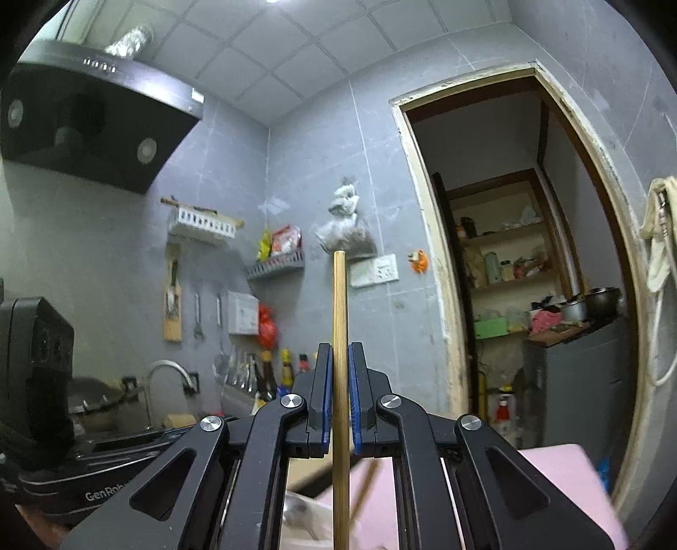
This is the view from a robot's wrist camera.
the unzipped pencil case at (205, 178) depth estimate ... No unzipped pencil case visible
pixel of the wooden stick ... (339, 339)
